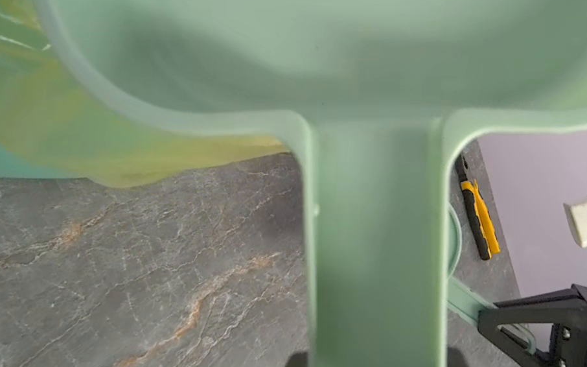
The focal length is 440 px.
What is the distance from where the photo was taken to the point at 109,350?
36.7 cm

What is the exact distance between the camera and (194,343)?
0.40 meters

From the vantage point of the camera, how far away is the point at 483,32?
10.2cm

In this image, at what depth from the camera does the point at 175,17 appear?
119 mm

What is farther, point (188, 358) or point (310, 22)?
point (188, 358)

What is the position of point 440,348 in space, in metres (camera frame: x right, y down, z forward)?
(0.026, 0.026, 0.075)

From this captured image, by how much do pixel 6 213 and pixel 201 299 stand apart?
15.7cm

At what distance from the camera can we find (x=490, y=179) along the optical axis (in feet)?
2.68

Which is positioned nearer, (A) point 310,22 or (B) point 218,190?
(A) point 310,22

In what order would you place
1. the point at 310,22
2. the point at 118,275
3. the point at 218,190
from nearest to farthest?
the point at 310,22 < the point at 118,275 < the point at 218,190

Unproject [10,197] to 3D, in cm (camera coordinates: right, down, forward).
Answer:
(-19.6, 0.6, 35.1)

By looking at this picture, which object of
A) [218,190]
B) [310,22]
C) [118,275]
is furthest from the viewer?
[218,190]

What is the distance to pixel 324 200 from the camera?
0.260 feet

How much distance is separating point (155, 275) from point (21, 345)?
0.09 meters

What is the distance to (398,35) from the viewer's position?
0.11m

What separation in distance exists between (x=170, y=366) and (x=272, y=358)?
0.317 ft

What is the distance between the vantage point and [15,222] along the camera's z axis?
0.35 m

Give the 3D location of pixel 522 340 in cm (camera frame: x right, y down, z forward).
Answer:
(17.9, 11.4, 33.1)

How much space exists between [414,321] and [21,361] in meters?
0.34

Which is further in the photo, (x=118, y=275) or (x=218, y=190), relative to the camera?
(x=218, y=190)

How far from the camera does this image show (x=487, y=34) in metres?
0.10

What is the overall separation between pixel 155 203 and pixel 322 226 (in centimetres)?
35.3

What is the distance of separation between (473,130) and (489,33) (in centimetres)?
4.6
